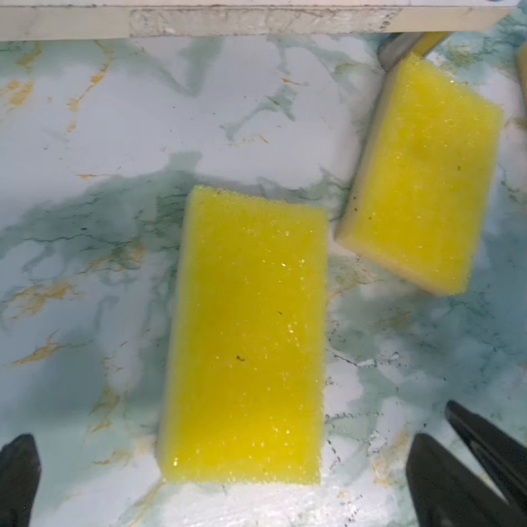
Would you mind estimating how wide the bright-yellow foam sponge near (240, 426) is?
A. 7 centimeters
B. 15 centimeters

A

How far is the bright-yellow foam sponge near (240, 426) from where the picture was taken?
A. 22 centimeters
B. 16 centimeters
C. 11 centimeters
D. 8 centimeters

B

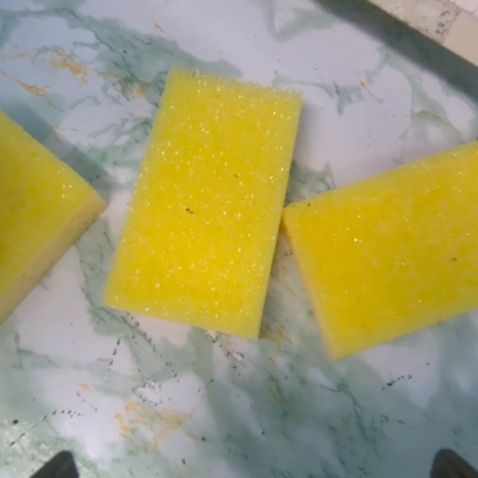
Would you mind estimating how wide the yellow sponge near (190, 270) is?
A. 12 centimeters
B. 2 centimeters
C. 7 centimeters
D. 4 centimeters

C

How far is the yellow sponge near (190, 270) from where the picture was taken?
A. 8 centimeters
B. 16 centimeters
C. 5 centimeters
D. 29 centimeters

B

